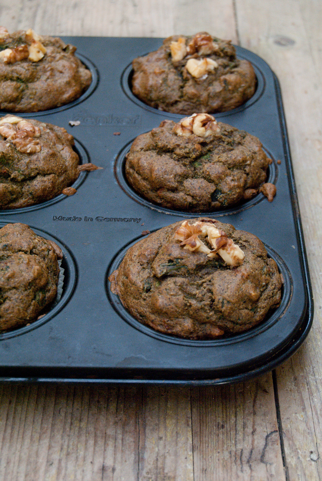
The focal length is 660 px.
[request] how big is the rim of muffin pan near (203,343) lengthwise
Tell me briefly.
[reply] 0.073 meters end to end.
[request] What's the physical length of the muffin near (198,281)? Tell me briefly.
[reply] Around 0.070 meters long.
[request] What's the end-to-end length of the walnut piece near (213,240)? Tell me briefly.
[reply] Looks like 0.029 meters.
